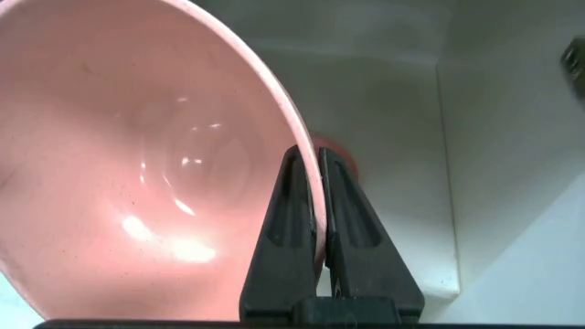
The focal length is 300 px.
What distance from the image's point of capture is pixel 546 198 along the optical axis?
0.176m

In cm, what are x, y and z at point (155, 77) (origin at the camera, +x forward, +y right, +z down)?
(14.8, -6.7, -4.3)

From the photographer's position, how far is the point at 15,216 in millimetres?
138

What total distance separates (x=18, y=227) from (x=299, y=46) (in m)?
0.645

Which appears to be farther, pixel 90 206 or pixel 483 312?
pixel 483 312

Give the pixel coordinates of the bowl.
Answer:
(156,156)

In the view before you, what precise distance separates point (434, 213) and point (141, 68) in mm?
369

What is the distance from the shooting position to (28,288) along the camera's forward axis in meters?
0.135

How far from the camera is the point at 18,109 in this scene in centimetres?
13.5

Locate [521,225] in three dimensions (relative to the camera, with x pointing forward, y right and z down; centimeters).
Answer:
(19.9, 15.3, 4.0)

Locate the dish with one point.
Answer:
(343, 156)

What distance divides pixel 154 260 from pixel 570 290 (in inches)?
8.42

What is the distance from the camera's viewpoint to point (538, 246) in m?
0.178

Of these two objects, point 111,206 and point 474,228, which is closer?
point 111,206

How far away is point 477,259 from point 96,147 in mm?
304

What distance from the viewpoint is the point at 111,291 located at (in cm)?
14.8

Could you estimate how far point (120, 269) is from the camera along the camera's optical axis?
154 mm

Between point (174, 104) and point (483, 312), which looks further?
point (483, 312)

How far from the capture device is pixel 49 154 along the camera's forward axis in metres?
0.147
